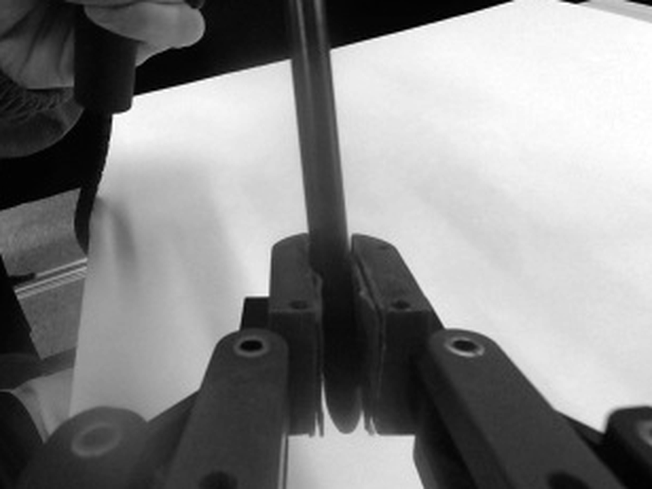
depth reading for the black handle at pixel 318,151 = 0.085 m
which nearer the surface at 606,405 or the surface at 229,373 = the surface at 229,373
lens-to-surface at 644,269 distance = 0.221 m
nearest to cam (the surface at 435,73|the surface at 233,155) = the surface at 233,155
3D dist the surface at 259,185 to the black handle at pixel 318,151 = 0.232 m
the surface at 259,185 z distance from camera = 0.311 m
